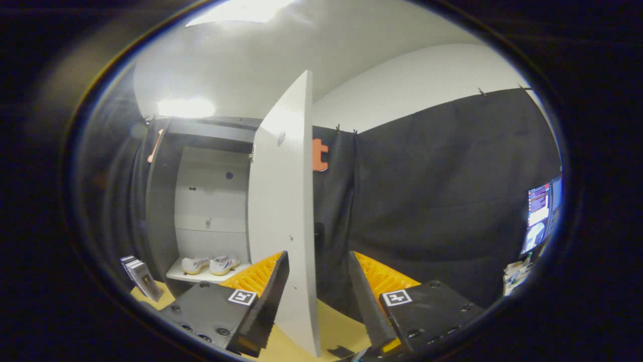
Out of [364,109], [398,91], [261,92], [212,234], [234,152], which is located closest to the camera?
[212,234]

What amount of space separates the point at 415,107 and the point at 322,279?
153.2cm

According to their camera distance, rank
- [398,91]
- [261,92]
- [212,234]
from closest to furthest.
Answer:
[212,234] < [398,91] < [261,92]

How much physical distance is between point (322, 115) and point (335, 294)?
79.61 inches

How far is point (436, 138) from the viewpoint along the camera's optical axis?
74.7 cm

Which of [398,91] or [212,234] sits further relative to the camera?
[398,91]

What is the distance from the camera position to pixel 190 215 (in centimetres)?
55.4

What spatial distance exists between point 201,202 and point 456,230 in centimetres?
123.1

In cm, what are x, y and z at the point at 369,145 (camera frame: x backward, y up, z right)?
(-112.4, 34.7, 31.5)

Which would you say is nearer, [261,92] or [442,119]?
[442,119]

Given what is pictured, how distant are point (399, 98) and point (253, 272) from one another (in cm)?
137.3

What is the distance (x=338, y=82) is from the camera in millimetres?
1527

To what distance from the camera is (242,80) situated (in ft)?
4.25

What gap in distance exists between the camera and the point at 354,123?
51.60 inches

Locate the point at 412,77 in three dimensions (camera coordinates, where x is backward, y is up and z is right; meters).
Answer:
(-0.873, 1.004, 0.690)

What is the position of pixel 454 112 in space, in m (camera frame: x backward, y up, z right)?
(-0.644, 0.510, 0.761)

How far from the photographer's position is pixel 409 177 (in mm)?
858

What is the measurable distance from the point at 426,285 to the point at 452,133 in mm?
972

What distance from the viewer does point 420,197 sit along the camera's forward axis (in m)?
0.79

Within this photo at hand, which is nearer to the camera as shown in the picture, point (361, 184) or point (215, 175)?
point (215, 175)

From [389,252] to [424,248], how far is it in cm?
22.3

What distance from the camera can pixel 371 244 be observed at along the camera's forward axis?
952mm

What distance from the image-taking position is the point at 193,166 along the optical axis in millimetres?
597
